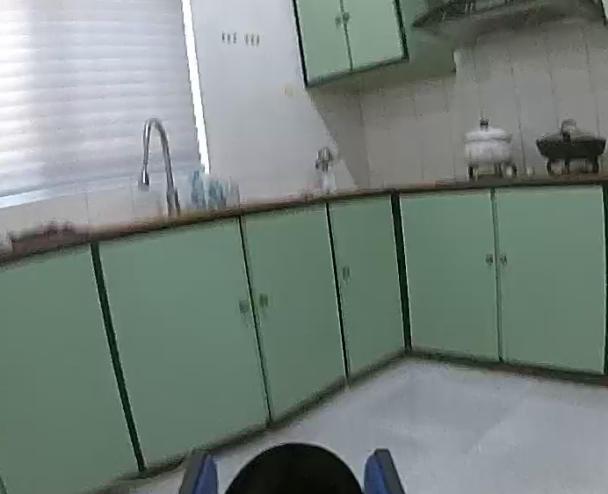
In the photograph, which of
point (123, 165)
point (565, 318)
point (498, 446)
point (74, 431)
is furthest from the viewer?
point (123, 165)

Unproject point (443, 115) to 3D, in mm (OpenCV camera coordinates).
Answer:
(717, -698, 2693)

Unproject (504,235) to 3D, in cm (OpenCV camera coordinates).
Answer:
(77.5, -6.4, 199.5)

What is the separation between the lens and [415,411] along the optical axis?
71.87 inches

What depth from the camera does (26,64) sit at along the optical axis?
176.6 centimetres

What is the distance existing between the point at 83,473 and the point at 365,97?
8.041 feet

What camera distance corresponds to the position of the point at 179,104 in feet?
7.338

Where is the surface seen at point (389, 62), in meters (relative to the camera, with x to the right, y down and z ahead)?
(0.390, -0.856, 2.367)

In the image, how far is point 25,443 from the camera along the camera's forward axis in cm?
123.0

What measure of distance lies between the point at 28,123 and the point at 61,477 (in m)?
1.257

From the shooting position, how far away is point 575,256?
1791mm

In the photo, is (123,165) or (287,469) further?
(123,165)

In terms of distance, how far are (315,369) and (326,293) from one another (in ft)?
0.946

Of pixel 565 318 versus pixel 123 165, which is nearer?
pixel 565 318

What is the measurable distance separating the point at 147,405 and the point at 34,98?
1.213 meters

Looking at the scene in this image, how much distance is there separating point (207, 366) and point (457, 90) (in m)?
1.877

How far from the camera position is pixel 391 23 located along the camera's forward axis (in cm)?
230.4

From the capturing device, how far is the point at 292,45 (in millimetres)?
2680

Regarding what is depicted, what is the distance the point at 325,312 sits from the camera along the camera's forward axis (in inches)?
79.24

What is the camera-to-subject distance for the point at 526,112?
2.356 m

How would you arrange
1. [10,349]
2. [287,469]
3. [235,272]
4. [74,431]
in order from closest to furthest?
1. [287,469]
2. [10,349]
3. [74,431]
4. [235,272]

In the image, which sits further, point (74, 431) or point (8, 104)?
point (8, 104)

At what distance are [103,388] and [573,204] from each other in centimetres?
167.3
